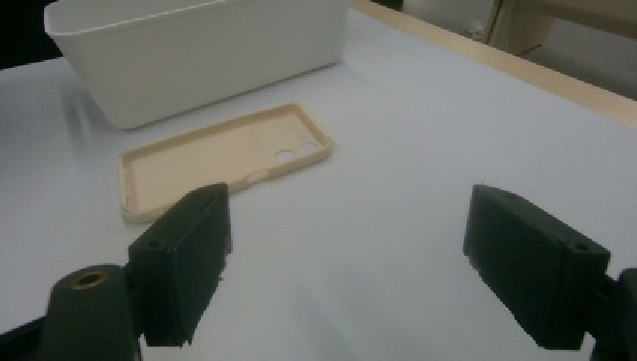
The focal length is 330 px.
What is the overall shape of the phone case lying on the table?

Rectangle with rounded corners

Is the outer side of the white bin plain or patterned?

Plain, with no pattern

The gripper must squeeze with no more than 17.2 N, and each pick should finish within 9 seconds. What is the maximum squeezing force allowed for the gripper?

The maximum squeezing force allowed is 17.2 N.

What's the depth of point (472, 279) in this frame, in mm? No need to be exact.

193

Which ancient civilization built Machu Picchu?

The Inca

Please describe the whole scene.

A beige phone case lies on a white tabletop in front of a white plastic bin. Two dark gripper fingers reach in from the left and right, with open space between them. The table has a light wood-coloured edge, and part of some wooden furniture shows in the background.

